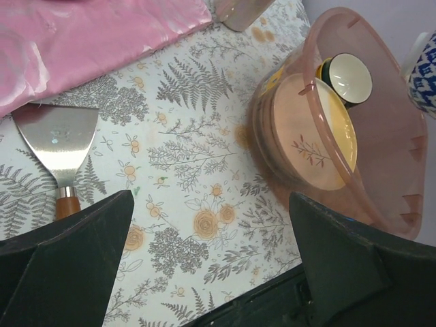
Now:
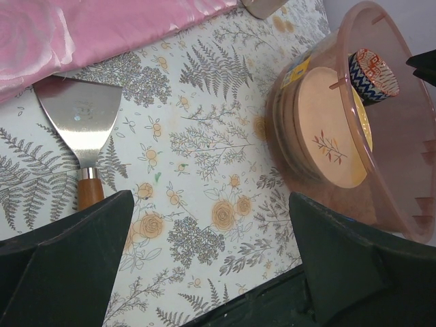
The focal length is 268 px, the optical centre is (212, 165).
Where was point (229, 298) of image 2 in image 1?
[214, 305]
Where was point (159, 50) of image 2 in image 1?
[134, 70]
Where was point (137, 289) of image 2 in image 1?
[119, 301]
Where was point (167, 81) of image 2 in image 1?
[144, 99]
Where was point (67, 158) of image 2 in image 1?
[46, 179]
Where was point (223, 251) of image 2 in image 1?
[206, 260]
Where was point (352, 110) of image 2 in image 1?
[320, 115]
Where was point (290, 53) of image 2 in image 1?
[271, 61]
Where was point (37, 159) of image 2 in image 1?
[17, 181]
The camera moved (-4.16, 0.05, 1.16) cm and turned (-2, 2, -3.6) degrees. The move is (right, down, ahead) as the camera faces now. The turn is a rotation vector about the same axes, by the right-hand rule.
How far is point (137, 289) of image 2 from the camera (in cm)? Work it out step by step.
Match in image 1: (119, 301)
Lens distortion: small
Without the rotation = (119, 301) rotated by (2, -2, 3.6) degrees = (102, 285)
Shift in x = 102 - 137 = -35 px
Pixels from centre = 102 - 212 = -110 px
Depth = (focal length × move right - pixels from centre × move ahead) / shift = (268 × (-4.16) - (-110) × 1.16) / (-35) = (-1114.88 - (-127.6)) / (-35) = -987.28 / (-35) = 28.2 cm
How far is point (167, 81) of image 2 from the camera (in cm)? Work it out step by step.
Match in image 1: (144, 99)
Lens distortion: small
Without the rotation = (144, 99) rotated by (2, -2, 3.6) degrees = (138, 84)
Shift in x = 138 - 167 = -29 px
Pixels from centre = 138 - 212 = -74 px
Depth = (focal length × move right - pixels from centre × move ahead) / shift = (268 × (-4.16) - (-74) × 1.16) / (-29) = (-1114.88 - (-85.84)) / (-29) = -1029.04 / (-29) = 35.5 cm
